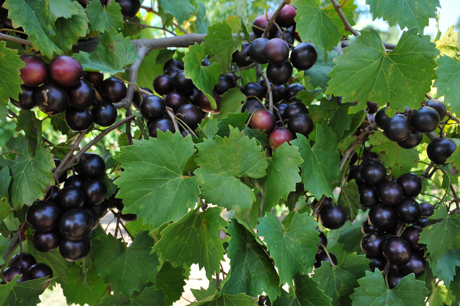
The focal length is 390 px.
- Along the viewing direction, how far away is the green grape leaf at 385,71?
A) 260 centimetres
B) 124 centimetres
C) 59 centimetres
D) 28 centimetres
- D
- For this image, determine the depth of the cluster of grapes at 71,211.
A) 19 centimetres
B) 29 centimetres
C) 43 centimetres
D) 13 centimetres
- B
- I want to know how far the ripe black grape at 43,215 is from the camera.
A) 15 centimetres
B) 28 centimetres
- B
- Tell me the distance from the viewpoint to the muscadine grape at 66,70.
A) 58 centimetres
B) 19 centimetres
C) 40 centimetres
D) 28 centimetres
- D
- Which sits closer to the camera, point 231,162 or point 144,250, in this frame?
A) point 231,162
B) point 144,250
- A
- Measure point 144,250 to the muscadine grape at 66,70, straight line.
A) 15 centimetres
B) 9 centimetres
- A
